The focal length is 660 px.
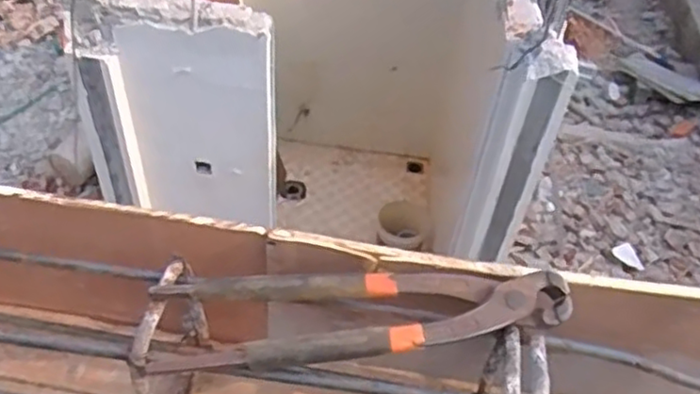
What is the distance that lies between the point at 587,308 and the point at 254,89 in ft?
6.248

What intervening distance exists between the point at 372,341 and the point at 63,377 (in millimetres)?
238

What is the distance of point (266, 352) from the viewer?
33.8 centimetres

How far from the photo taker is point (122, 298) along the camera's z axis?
46.5 cm

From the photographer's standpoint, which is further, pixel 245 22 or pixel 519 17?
pixel 519 17

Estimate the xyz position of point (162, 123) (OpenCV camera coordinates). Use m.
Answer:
(-0.665, -0.262, 2.312)

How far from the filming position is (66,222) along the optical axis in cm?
40.8

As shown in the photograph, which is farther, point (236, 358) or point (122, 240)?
point (122, 240)

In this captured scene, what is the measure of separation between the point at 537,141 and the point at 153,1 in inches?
50.67

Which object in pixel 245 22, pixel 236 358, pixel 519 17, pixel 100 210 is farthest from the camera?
pixel 519 17

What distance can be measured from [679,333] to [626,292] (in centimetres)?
5.2

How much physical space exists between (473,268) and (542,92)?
66.74 inches

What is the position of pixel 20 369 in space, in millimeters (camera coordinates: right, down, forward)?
(-229, 120, 452)

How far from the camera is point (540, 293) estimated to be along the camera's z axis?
360 millimetres

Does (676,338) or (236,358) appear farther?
(676,338)

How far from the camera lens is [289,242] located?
0.393 m

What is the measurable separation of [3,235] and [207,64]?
1817mm

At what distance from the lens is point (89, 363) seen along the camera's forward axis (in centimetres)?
45.4

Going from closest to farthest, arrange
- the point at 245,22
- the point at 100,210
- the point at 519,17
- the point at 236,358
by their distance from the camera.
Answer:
the point at 236,358
the point at 100,210
the point at 245,22
the point at 519,17

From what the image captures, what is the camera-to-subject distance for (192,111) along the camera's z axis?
7.397 ft

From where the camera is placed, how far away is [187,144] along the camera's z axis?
92.02 inches

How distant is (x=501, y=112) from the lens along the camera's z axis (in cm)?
212.8

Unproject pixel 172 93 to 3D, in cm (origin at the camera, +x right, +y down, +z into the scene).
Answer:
(-60.6, -35.3, 223.0)
